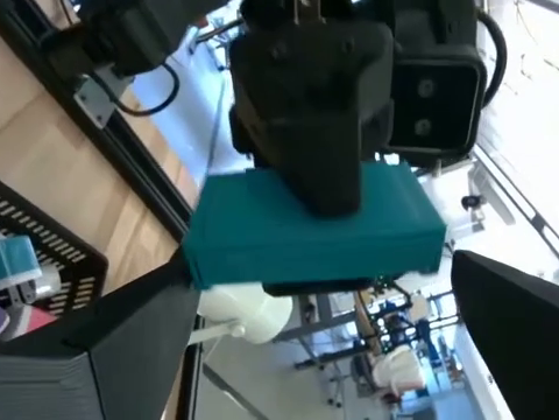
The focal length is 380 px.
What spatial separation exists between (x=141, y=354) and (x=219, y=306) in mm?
395

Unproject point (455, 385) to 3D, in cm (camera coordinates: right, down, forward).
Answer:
(181.1, 179.7, 379.5)

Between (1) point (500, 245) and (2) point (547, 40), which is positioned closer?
(2) point (547, 40)

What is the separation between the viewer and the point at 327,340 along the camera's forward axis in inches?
140.38

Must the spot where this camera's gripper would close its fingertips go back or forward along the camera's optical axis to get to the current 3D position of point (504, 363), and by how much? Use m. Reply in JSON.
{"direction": "back", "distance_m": 0.027}

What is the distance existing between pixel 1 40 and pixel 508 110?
4.451 meters

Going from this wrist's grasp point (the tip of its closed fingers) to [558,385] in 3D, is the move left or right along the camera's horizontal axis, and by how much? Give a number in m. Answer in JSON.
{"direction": "right", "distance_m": 0.035}

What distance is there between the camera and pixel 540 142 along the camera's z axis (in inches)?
135.80

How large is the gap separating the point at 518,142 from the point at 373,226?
4478 millimetres

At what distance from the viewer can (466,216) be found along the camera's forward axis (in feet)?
16.766

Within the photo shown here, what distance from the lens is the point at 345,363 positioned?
13.022ft

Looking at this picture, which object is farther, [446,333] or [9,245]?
[446,333]

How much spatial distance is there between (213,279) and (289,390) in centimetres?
340.0

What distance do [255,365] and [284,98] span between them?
9.280ft

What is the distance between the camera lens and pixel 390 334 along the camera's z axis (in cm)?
353.0

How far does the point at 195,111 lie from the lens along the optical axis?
3135mm

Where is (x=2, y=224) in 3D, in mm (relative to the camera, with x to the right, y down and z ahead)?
(-224, 12, 318)

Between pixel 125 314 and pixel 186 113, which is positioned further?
pixel 186 113

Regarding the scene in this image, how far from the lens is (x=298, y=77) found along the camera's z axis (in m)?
0.138

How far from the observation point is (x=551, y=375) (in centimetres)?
6.9

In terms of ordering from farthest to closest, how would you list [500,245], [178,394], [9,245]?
[500,245]
[178,394]
[9,245]

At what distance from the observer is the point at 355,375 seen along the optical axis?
3.976 m

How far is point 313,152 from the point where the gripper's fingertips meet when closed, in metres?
0.035

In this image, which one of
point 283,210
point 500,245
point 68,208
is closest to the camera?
point 283,210

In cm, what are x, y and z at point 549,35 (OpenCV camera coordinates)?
(226.1, -146.1, 302.4)

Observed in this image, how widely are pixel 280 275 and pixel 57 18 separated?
1.910 feet

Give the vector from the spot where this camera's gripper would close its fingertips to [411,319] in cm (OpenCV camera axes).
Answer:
(118.7, 97.1, 328.7)
